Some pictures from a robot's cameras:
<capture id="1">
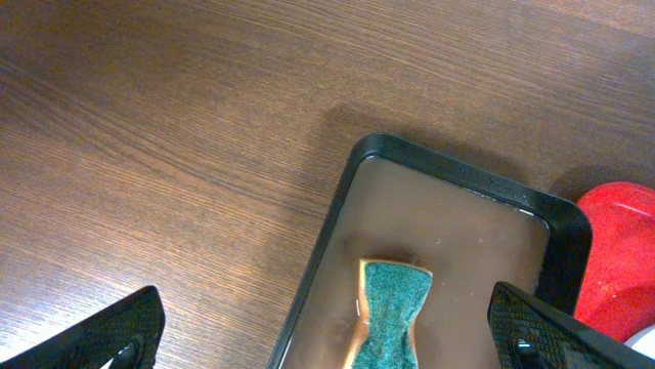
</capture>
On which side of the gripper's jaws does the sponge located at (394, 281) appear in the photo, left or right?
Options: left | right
right
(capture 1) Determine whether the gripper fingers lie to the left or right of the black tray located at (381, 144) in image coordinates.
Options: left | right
left
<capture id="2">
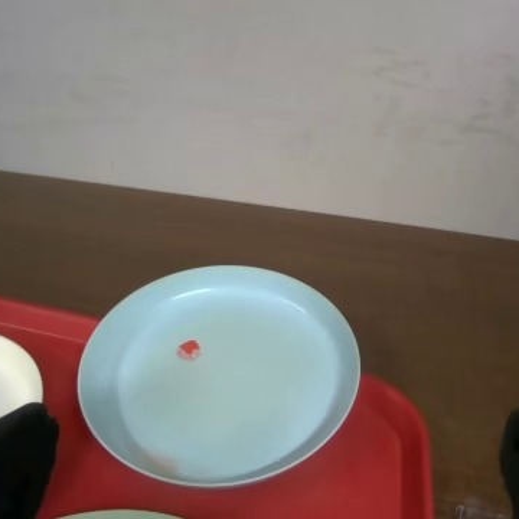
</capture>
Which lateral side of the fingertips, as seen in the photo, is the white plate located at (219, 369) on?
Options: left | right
left
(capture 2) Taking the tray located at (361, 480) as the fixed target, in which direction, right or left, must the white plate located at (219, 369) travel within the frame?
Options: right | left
right
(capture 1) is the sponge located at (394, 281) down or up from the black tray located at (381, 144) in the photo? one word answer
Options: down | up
down
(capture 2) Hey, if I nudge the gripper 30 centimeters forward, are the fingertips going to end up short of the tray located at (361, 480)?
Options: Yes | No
No
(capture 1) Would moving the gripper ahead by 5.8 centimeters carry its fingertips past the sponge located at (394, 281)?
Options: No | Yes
No
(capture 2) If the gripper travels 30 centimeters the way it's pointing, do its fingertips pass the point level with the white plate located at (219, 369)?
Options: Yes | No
Yes
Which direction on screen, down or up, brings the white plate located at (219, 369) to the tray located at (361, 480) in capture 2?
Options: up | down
down
